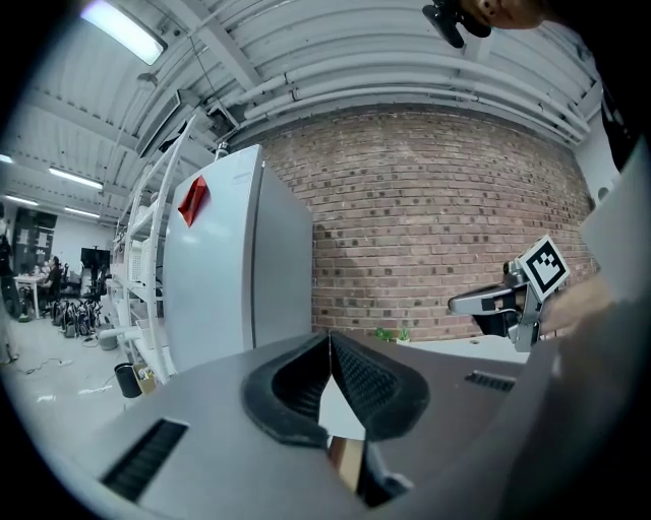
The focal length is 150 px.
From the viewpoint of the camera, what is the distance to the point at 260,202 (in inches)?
16.44

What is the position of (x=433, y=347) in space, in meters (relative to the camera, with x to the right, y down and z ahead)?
(0.554, 0.457, 0.629)

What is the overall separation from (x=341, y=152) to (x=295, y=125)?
0.60 metres

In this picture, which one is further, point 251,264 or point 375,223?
point 375,223

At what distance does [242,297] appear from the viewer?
0.34m

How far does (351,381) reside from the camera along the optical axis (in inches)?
3.12

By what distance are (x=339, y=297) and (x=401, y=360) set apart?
827 millimetres

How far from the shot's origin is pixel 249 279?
36.6 centimetres

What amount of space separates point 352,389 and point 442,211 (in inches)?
39.85

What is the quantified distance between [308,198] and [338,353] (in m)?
1.01

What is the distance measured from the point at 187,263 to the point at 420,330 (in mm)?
1104

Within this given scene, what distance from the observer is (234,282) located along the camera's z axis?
1.111 feet

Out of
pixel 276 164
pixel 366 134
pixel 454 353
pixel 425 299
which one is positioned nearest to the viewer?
pixel 454 353

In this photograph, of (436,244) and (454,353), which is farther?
(436,244)

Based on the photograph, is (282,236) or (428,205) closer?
(282,236)

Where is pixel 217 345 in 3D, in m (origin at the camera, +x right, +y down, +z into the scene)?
(-0.303, 0.241, 0.339)

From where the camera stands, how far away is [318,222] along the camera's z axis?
3.093ft

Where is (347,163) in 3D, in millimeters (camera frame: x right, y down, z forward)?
(142, -653, 927)

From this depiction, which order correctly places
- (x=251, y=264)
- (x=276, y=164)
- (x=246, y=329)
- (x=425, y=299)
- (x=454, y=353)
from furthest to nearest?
(x=276, y=164) → (x=425, y=299) → (x=454, y=353) → (x=251, y=264) → (x=246, y=329)

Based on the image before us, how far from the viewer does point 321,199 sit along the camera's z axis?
0.95 meters

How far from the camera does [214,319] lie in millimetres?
347

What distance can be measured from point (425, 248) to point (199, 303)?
102.6 cm

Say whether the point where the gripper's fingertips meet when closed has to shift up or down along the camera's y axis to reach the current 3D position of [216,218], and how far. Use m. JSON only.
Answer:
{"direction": "up", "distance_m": 0.170}

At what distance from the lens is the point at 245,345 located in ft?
1.07

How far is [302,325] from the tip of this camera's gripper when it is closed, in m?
0.66

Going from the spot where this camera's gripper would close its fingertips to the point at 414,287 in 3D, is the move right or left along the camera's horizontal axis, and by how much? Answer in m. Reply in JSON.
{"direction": "right", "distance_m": 0.477}

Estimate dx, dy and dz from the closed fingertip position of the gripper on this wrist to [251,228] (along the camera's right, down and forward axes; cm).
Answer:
(-20.3, -13.6, 26.4)
